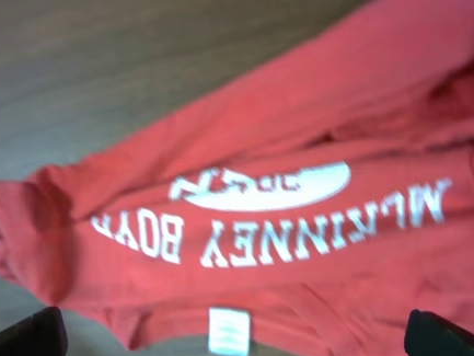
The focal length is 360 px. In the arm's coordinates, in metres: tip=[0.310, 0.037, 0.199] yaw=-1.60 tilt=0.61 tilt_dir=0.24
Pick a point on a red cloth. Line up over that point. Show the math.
Red cloth: pixel (363, 190)
Spot straight below the gripper: (289, 278)
Error right in the picture ≈ 0.059 m
Error up in the picture ≈ 0.068 m
Picture right, in the arm's axes = (cos(yaw), sin(yaw)) = (cos(-1.60), sin(-1.60)) = (-0.029, -1.000)
Picture up, in the arm's axes = (-sin(yaw), cos(yaw)) = (1.000, -0.029)
Move = error right · picture right + error up · picture up = 0.059 · (-0.029, -1.000) + 0.068 · (1.000, -0.029) = (0.066, -0.061) m
Target = tip + move = (0.310, 0.037) + (0.066, -0.061) = (0.376, -0.024) m
Length of the move = √(0.066² + (-0.061)²) = 0.090 m
Lined up to begin with (within 0.02 m)? 0.090 ≥ 0.02, so no
